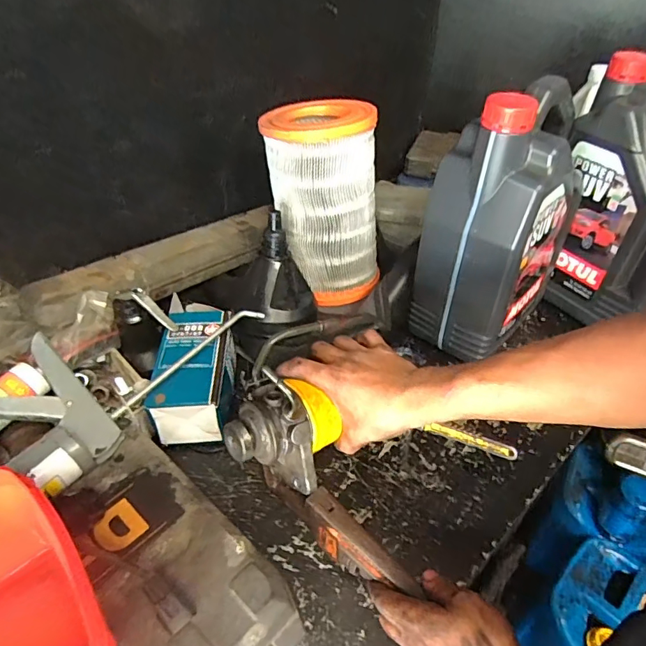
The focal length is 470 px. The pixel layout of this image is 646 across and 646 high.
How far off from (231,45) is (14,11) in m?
0.28

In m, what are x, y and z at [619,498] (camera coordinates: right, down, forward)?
(0.661, 0.392, 1.005)

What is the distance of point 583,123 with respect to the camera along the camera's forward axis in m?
0.67

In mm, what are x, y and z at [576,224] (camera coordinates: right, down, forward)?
(381, -146, 715)

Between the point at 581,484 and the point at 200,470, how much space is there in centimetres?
99.0

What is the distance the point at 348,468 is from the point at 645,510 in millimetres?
809

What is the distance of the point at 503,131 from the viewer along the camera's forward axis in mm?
507

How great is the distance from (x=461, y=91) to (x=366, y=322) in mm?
780

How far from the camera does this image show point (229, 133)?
794mm

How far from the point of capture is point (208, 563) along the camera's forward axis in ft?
1.30

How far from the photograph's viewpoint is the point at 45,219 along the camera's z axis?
0.68m

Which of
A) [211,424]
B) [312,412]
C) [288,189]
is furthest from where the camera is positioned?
[288,189]

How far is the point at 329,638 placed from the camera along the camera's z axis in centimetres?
42.6

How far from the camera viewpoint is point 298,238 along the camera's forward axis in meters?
0.72

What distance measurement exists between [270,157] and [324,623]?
57.4 cm

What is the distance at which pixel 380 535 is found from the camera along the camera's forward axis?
19.80 inches

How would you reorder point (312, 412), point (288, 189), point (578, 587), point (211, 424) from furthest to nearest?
point (578, 587), point (288, 189), point (211, 424), point (312, 412)

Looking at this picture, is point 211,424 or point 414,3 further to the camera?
point 414,3

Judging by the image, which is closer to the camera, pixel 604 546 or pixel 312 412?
pixel 312 412

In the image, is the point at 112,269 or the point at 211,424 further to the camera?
the point at 112,269

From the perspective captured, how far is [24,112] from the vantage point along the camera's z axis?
61.6cm

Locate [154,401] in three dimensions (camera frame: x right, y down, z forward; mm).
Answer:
(-195, 93, 549)

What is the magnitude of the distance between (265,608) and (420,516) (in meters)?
0.22
